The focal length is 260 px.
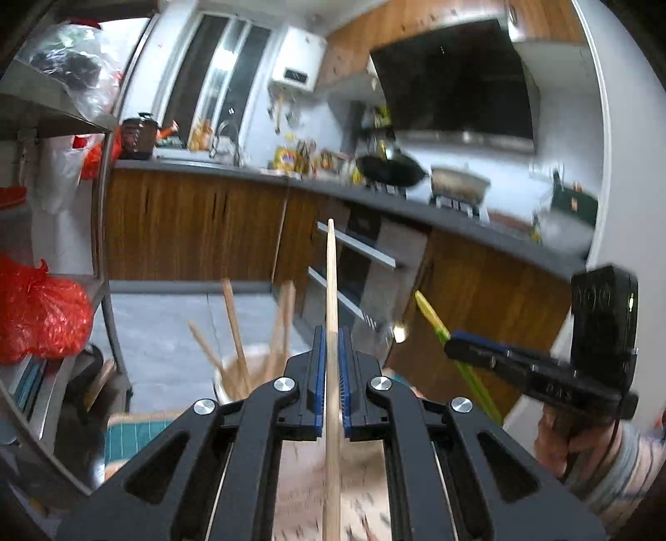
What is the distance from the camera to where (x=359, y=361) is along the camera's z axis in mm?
97

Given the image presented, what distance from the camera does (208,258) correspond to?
55.39 inches

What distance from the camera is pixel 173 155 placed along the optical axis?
146.4 centimetres

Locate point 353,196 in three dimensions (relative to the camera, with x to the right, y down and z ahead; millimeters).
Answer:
(89, -282, 915)

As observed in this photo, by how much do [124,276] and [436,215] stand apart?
1.589 meters

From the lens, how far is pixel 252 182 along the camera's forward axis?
136.9cm

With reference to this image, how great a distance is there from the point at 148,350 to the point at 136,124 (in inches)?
47.97

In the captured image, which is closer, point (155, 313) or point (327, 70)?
point (155, 313)

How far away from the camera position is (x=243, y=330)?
4.160 feet

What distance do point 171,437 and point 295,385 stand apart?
0.045m

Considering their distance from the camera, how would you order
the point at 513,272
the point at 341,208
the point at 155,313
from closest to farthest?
the point at 513,272
the point at 341,208
the point at 155,313

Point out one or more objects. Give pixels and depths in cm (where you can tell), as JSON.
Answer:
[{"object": "spoon", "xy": [433, 318]}, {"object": "wooden chopstick", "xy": [331, 283], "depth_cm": 16.8}]

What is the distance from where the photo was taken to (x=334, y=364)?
0.105 m

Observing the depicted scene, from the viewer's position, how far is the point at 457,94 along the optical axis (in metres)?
0.885

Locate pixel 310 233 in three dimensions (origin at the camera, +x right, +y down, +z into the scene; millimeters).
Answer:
(-94, -195, 1244)

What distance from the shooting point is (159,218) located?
1.163 m

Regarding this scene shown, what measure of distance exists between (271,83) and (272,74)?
9.8 cm

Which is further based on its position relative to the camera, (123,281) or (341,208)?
(123,281)
